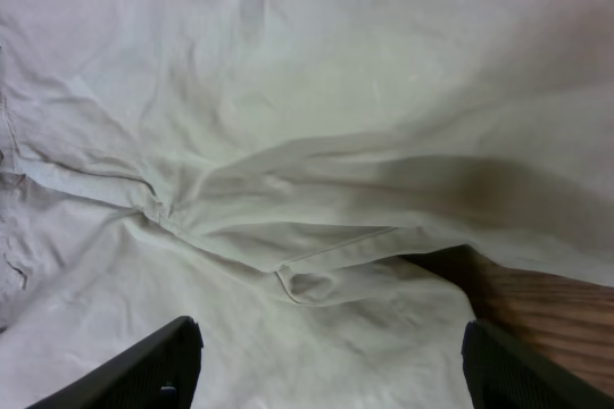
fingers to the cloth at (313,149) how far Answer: 12.8 cm.
